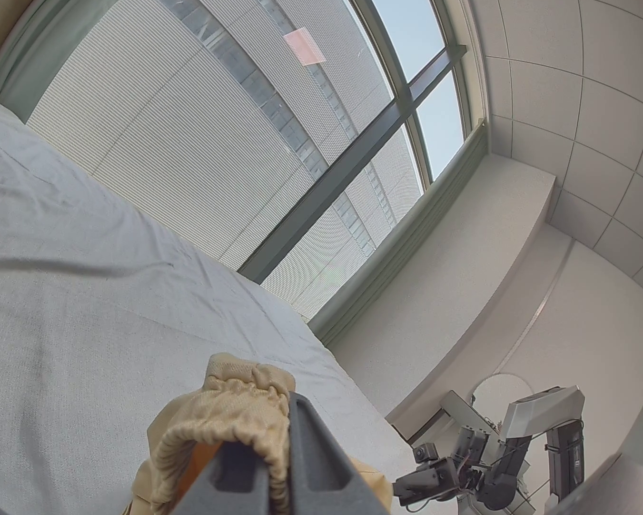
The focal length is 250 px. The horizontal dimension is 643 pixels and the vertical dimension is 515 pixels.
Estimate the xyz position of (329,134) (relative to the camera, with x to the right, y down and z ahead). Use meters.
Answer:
(0.065, -0.740, 1.422)

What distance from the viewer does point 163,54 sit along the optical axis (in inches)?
27.27

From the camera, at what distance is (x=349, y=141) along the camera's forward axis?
1.538m

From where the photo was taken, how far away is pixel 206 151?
102.2 centimetres

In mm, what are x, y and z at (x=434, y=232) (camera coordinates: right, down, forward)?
(1060, -236, 2255)

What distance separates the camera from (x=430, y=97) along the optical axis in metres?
1.776

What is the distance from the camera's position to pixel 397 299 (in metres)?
2.101

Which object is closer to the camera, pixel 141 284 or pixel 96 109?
pixel 141 284

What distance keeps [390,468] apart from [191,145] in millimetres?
1424

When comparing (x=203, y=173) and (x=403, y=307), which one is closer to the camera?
(x=203, y=173)

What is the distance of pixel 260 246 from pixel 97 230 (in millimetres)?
1057

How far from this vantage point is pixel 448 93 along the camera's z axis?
75.52 inches

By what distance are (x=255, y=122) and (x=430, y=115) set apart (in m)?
1.541

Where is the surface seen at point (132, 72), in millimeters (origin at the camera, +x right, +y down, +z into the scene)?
(-699, -754, 649)

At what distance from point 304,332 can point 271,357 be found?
2.093 feet

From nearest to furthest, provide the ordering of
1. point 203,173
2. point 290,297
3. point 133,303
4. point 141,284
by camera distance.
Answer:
point 133,303
point 141,284
point 203,173
point 290,297

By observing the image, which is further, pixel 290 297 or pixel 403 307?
pixel 403 307

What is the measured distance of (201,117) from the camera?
931 millimetres

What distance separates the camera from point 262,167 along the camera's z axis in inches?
49.16

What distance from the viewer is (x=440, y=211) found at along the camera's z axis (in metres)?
2.196

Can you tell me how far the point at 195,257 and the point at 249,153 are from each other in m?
0.625

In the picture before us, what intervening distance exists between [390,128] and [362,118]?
190mm

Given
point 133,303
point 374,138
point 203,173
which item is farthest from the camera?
point 374,138
